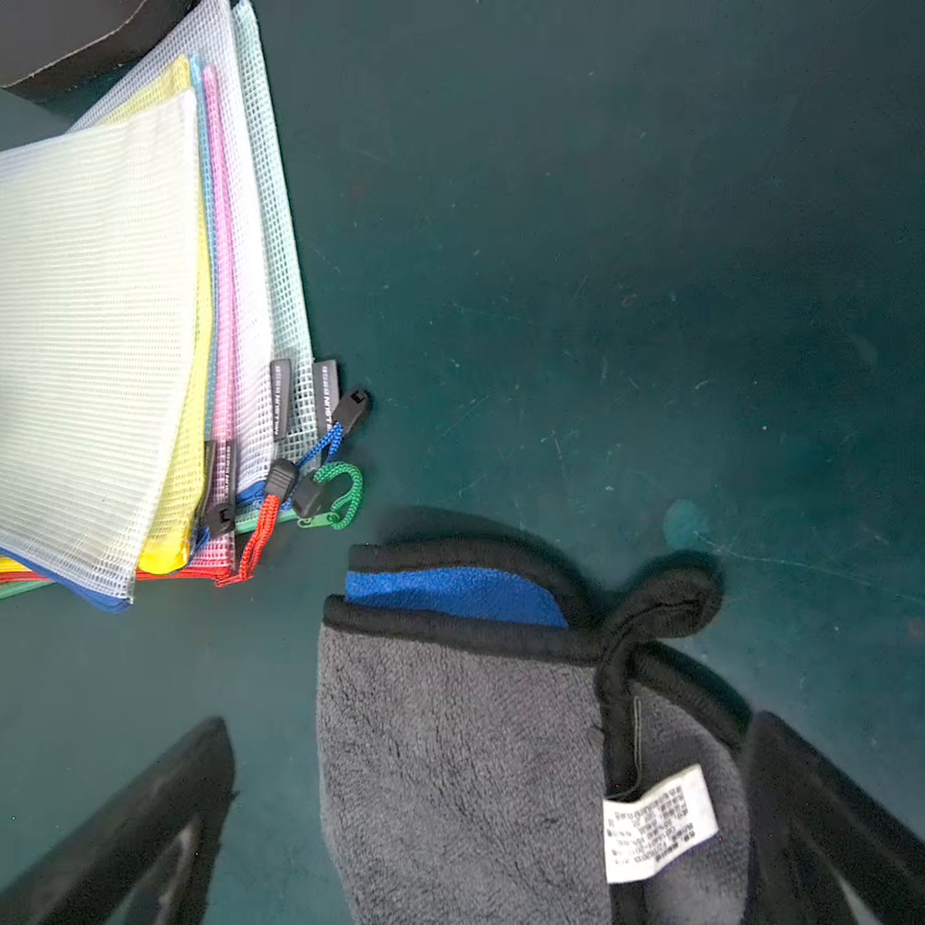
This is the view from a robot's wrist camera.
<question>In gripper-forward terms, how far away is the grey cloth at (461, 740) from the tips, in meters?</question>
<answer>0.076</answer>
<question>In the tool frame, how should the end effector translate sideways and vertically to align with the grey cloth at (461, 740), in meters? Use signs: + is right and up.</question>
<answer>-0.007, -0.097</answer>
